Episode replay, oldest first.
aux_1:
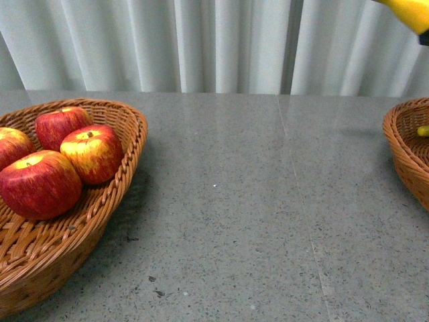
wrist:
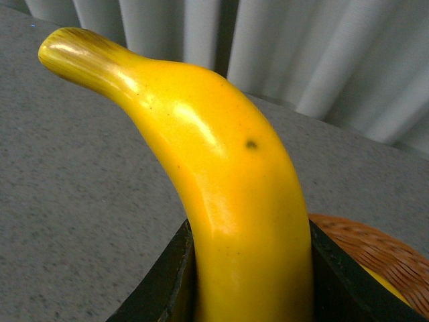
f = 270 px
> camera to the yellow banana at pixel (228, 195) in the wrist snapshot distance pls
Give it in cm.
Close to 7.0 cm.
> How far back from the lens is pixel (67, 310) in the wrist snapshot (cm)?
The depth is 22.7 cm.
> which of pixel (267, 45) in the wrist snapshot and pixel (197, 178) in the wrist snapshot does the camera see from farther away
Probably pixel (267, 45) in the wrist snapshot.
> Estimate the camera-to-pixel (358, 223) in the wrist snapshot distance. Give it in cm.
About 22.2 cm from the camera.
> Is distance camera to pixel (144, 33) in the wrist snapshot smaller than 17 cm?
No.
